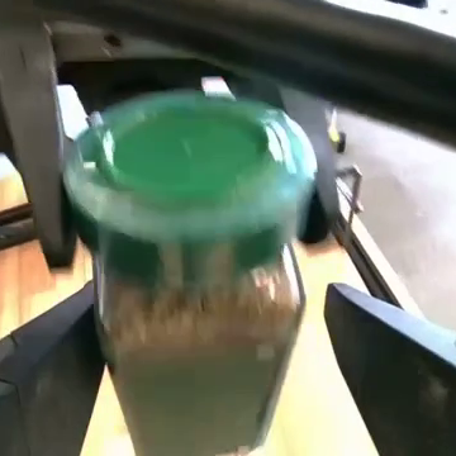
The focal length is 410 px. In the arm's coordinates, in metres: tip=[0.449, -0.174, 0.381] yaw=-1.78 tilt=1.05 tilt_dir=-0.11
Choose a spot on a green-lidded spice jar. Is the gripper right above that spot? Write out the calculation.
Green-lidded spice jar: at (190, 171)
Going straight down, the gripper lands at: (222, 299)
Offset right in the image ≈ -0.001 m
Offset up in the image ≈ -0.004 m
Image right, in the arm's axes = (cos(yaw), sin(yaw)) = (cos(-1.78), sin(-1.78)) = (-0.208, -0.978)
Image up, in the arm's axes = (-sin(yaw), cos(yaw)) = (0.978, -0.208)
Move = offset right × image right + offset up × image up = -0.001 × (-0.208, -0.978) + (-0.004) × (0.978, -0.208) = (-0.004, 0.002) m
New position = tip + move = (0.449, -0.174) + (-0.004, 0.002) = (0.445, -0.172) m
Distance to move = √((-0.004)² + 0.002²) = 0.004 m
Lined up (within 0.02 m)? 0.004 < 0.02, so yes
